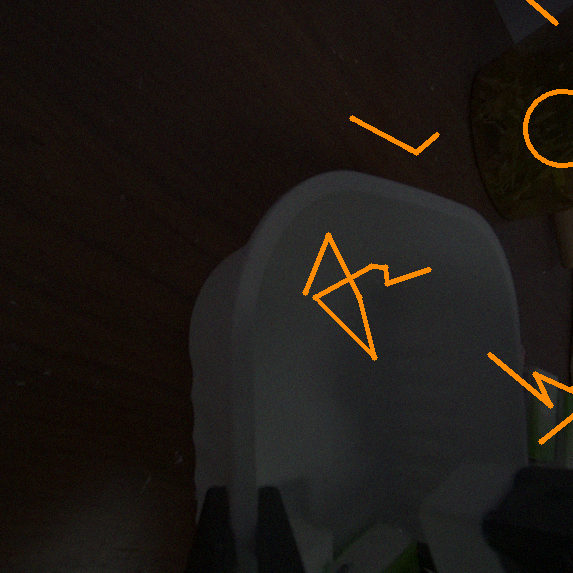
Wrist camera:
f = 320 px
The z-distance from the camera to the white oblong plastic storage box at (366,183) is 0.114 meters.
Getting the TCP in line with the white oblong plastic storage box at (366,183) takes 0.040 meters right and 0.074 meters up.
